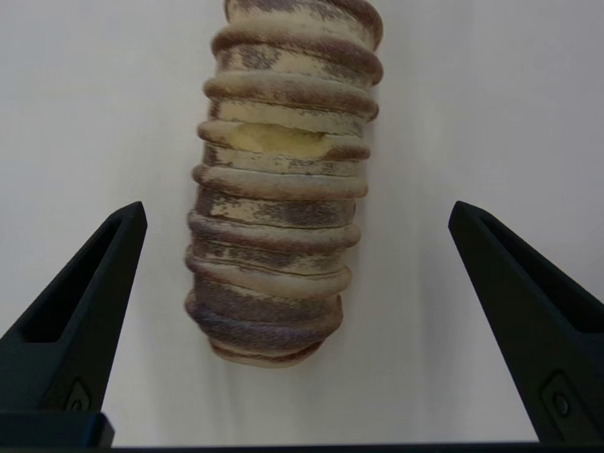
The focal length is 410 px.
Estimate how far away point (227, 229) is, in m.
0.144
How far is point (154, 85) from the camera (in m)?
0.172
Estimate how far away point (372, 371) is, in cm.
20.8
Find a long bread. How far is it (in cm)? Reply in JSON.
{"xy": [280, 188], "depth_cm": 13.6}
